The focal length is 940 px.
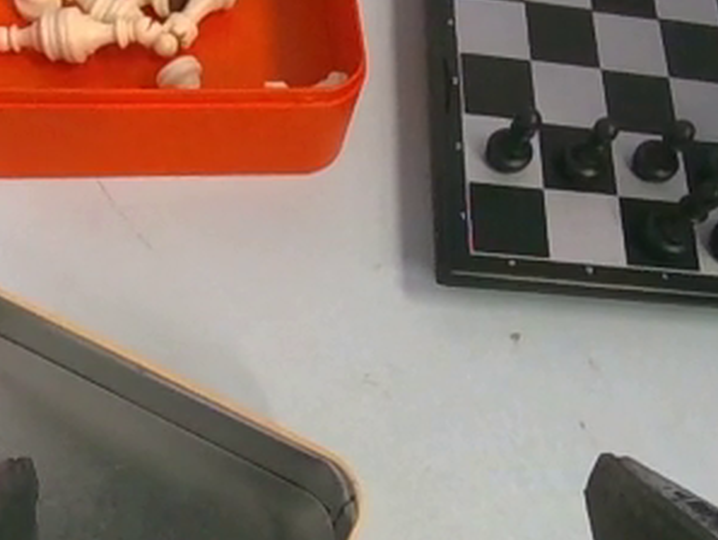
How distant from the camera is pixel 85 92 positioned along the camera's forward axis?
1.179 feet

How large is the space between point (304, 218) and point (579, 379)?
13.9 cm

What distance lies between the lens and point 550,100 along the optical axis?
44.9 cm

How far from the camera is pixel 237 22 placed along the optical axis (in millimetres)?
455

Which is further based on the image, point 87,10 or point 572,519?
point 87,10

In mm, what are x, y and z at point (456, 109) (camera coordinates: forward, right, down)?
(436, 44, -72)

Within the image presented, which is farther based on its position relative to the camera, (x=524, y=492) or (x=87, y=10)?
(x=87, y=10)

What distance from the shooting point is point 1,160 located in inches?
15.13

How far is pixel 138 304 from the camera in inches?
15.10

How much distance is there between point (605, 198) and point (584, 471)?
12.3 cm

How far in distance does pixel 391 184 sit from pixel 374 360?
8.8 centimetres

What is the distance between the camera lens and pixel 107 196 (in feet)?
1.321

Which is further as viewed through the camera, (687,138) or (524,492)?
(687,138)

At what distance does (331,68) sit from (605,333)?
6.84 inches

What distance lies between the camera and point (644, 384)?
41.5 cm

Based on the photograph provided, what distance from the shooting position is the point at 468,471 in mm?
381

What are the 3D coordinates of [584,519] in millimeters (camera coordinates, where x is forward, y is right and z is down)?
(381, 92, 102)

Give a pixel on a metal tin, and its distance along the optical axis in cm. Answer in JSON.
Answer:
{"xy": [268, 444], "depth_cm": 32.6}
